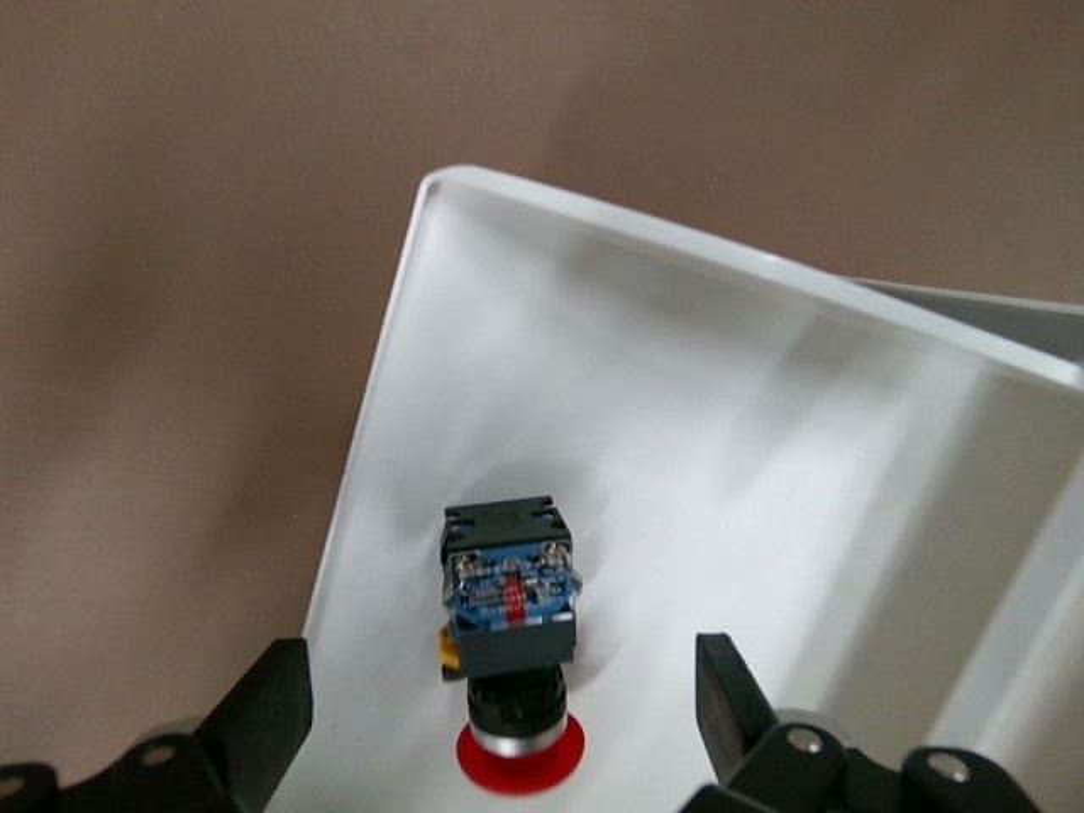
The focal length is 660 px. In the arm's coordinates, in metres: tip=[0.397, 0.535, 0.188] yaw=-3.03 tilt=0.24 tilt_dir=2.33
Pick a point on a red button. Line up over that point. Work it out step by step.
Red button: at (515, 619)
Spot straight below the gripper: (496, 606)
Gap right in the image ≈ 0.006 m
Gap up in the image ≈ -0.004 m
Image right, in the arm's axes = (cos(yaw), sin(yaw)) = (cos(-3.03), sin(-3.03)) = (-0.994, -0.111)
Image up, in the arm's axes = (-sin(yaw), cos(yaw)) = (0.111, -0.994)
Move = gap right * image right + gap up * image up = 0.006 * (-0.994, -0.111) + (-0.004) * (0.111, -0.994) = (-0.006, 0.003) m
Goal = tip + move = (0.397, 0.535) + (-0.006, 0.003) = (0.391, 0.538) m
Distance to move = sqrt((-0.006)^2 + 0.003^2) = 0.007 m
Lined up before moving (within 0.02 m)? 0.007 < 0.02, so yes
